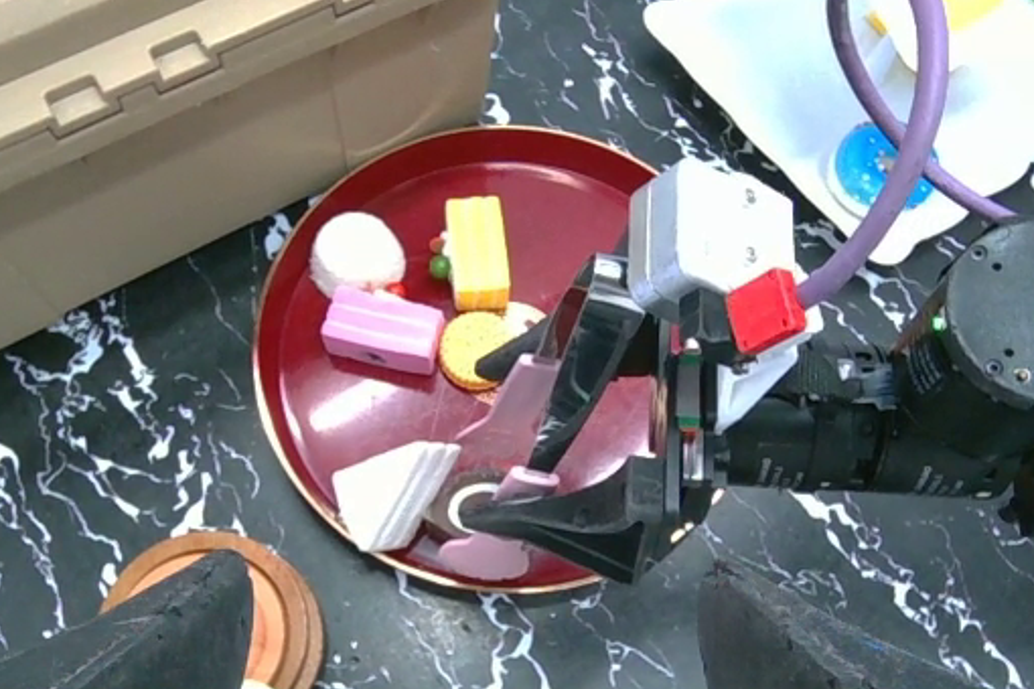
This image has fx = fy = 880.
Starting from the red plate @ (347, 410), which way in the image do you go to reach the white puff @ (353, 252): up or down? Up
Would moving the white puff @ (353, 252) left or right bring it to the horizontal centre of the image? Right
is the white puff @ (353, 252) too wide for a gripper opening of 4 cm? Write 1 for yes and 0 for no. 1
